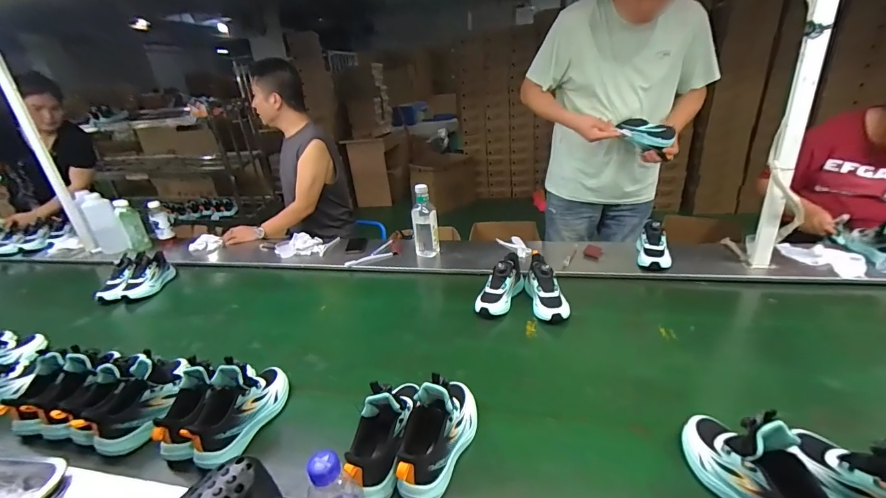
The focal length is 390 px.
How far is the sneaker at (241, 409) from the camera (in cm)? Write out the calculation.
Opposite edges: (269, 367), (209, 469)
Real size across the view ≈ 21.4 cm
Size in the image = √((269 − 209)² + (469 − 367)²) = 118 px
Depth = focal length × real size ÷ size in the image = 390 × 21.4 ÷ 118 = 70.7 cm
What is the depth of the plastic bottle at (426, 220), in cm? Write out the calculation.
Opposite edges: (420, 183), (427, 257)
Real size across the view ≈ 25.6 cm
Size in the image = √((427 − 420)² + (257 − 183)²) = 74 px
Depth = focal length × real size ÷ size in the image = 390 × 25.6 ÷ 74 = 134.9 cm
